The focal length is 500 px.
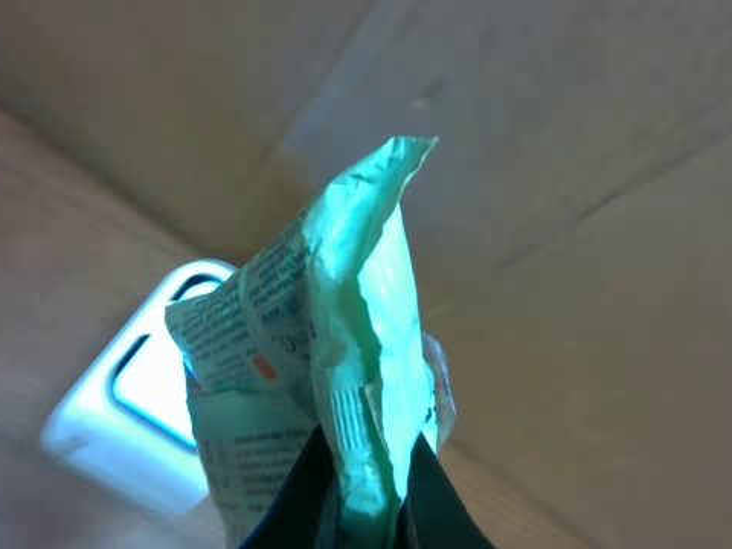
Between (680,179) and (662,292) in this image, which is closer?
(680,179)

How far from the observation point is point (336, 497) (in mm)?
70

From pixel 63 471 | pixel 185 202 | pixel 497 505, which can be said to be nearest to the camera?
pixel 63 471

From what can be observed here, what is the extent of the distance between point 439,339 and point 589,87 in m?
0.205

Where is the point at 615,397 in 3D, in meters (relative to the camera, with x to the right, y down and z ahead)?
(0.167, 0.082, 0.326)

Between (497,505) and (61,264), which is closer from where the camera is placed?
(61,264)

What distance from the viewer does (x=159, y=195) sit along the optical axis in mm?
374

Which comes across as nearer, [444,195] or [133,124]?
[444,195]

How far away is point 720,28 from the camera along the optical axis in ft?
0.565

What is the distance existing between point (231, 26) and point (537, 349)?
0.873 feet

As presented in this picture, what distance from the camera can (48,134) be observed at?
0.361 metres

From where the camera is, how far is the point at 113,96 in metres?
0.327

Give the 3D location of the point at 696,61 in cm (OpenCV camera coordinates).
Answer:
(12.5, -8.0, 18.2)

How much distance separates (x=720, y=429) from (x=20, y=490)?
413 millimetres

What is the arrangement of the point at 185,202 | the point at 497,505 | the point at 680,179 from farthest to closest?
the point at 497,505 → the point at 185,202 → the point at 680,179

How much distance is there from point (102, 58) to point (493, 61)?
243 millimetres

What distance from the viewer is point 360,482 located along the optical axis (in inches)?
2.78

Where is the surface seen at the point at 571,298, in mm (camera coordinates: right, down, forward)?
(120, 14, 285)

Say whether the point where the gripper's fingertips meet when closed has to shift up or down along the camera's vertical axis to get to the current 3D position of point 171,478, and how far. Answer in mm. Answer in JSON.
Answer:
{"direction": "down", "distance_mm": 72}

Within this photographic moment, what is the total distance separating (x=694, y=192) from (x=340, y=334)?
0.695 ft

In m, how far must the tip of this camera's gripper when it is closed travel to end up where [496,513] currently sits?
0.378

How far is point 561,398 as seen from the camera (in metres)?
0.351

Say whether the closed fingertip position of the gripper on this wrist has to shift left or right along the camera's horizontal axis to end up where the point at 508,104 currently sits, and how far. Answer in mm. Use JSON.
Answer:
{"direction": "right", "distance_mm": 63}

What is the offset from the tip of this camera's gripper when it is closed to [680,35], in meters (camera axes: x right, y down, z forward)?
(0.115, -0.123, 0.084)

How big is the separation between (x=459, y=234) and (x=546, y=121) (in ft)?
0.277

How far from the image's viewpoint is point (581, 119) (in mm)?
215

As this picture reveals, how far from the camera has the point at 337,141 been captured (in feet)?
0.910
